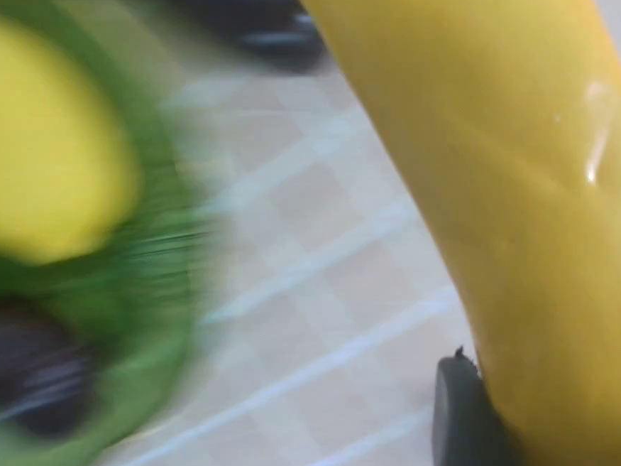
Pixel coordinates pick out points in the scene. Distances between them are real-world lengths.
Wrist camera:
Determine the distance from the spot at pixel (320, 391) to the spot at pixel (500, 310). 21.5 centimetres.
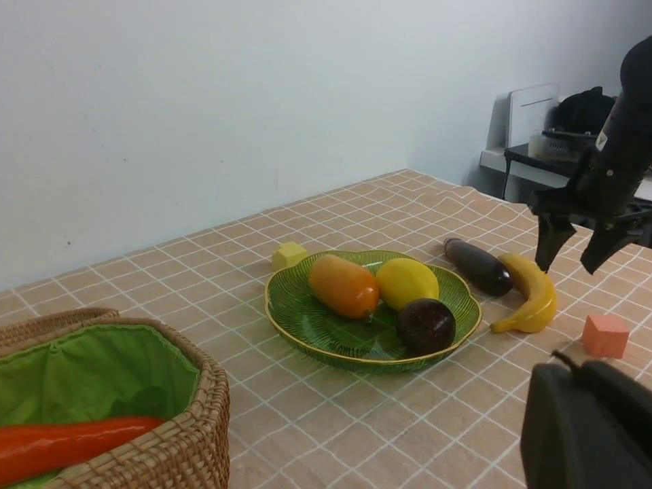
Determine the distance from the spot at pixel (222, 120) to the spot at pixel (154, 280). 25.3 centimetres.
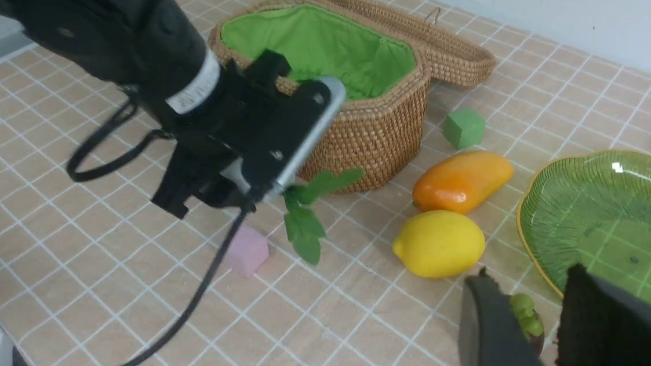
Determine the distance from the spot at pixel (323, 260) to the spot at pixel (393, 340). 11.5 centimetres.
